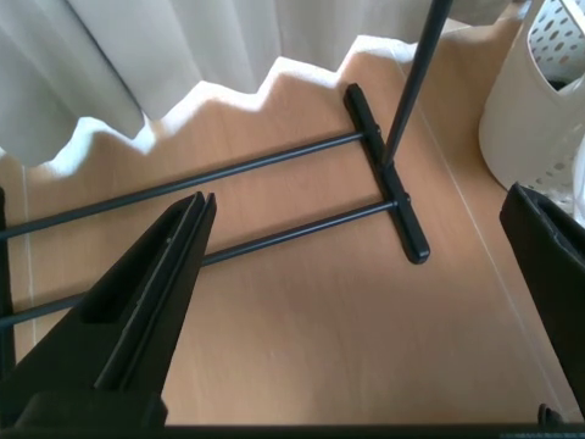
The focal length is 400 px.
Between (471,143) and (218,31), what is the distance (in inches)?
21.84

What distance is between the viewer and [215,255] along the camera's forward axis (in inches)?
29.83

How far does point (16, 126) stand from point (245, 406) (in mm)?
650

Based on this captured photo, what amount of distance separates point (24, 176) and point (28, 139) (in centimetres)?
9.3

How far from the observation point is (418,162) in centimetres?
82.5

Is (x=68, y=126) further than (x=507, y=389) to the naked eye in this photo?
Yes

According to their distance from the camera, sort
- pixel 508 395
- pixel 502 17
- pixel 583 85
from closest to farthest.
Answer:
pixel 583 85, pixel 508 395, pixel 502 17

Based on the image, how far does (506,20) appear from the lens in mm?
944

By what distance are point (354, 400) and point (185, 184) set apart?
512mm

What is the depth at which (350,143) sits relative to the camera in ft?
2.782

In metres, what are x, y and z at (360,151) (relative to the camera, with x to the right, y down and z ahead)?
(0.146, -0.144, 0.839)

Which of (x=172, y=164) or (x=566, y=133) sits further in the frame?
(x=172, y=164)

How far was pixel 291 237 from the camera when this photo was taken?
769mm

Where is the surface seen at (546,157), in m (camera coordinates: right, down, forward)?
(0.424, -0.103, 0.627)

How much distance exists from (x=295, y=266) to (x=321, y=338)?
14.0 centimetres

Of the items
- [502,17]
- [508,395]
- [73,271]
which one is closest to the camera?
[508,395]

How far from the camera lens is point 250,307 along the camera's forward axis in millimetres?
736

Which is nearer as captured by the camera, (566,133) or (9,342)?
(566,133)

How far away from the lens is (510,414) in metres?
0.641

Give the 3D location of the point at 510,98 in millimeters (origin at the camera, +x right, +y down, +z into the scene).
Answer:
(368, -205, 641)

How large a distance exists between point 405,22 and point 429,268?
529mm

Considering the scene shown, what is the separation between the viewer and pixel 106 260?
2.575 ft

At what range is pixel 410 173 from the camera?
81.6cm
